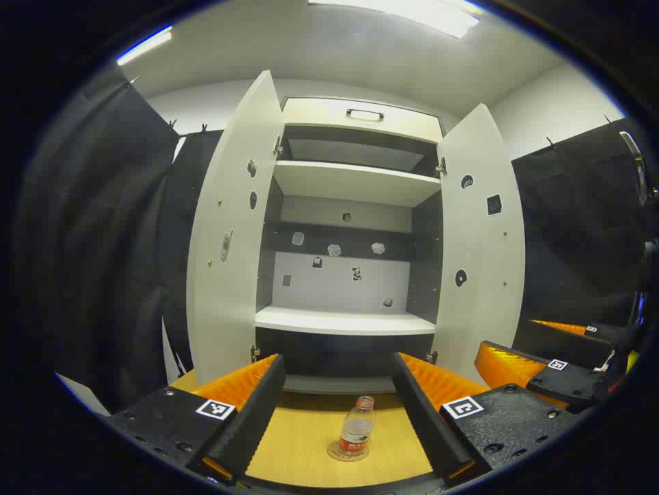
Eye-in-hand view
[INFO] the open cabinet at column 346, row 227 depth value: 0.781 metres
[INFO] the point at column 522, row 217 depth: 0.248 metres
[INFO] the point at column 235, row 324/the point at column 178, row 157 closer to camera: the point at column 235, row 324
